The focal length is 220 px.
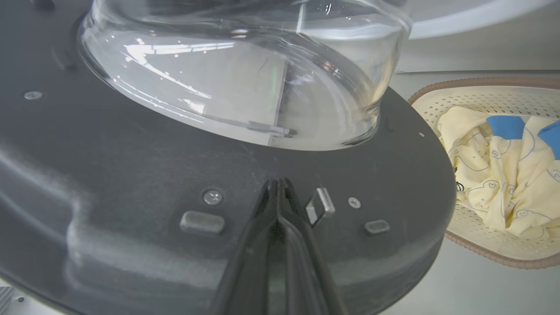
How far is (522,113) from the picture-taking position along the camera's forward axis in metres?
0.296

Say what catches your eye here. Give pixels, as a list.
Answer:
- metal latch (321,204)

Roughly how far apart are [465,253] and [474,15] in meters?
0.413

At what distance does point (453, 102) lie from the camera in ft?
1.225

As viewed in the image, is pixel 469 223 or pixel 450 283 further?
pixel 450 283

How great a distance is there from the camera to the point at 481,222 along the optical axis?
1.109ft

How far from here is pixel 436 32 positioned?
0.285 m

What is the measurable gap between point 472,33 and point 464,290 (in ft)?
1.457

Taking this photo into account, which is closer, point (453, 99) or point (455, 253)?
point (453, 99)

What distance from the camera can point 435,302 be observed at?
0.437 meters

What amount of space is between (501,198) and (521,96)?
0.506 feet

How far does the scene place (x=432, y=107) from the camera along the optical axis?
0.401 meters

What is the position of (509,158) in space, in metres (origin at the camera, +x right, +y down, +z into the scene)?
(0.362, 0.003, 0.327)

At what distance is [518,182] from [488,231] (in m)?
0.085

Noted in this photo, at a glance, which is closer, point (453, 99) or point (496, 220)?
point (496, 220)

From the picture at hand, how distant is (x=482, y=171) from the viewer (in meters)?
0.356

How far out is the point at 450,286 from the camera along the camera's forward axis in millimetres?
419

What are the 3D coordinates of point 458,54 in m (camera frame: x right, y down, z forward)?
(0.260, -0.148, 0.307)
